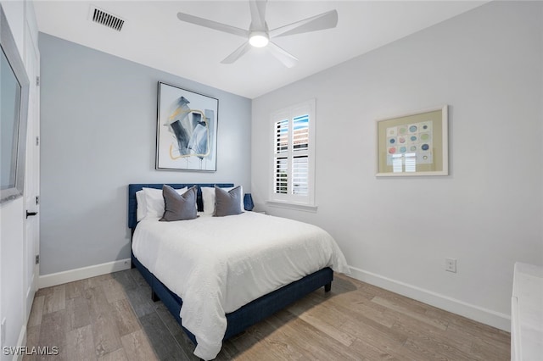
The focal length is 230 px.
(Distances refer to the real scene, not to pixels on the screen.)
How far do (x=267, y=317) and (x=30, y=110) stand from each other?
2750 millimetres

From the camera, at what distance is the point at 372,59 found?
2.75 metres

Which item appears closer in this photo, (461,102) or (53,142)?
(461,102)

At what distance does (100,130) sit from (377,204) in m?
3.44

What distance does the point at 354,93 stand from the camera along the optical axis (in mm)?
2920

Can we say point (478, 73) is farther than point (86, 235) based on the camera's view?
No

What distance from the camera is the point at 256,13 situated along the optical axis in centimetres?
183

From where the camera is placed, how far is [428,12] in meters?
2.13

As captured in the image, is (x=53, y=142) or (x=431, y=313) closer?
(x=431, y=313)

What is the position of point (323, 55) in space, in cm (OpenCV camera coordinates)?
(65, -155, 287)

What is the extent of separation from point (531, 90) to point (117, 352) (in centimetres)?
364

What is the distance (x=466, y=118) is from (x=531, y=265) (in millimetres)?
1262

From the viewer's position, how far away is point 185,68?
10.6 feet

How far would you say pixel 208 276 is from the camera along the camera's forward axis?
59.7 inches

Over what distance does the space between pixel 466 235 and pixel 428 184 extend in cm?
54

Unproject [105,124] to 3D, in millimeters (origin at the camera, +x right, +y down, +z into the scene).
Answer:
(-2053, -688, 2869)

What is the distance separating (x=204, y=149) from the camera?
12.4ft

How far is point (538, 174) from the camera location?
5.84 feet

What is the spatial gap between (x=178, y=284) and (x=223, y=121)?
117 inches

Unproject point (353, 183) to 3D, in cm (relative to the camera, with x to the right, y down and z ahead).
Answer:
(103, 4, 291)

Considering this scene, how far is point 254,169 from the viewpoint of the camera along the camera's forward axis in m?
4.41
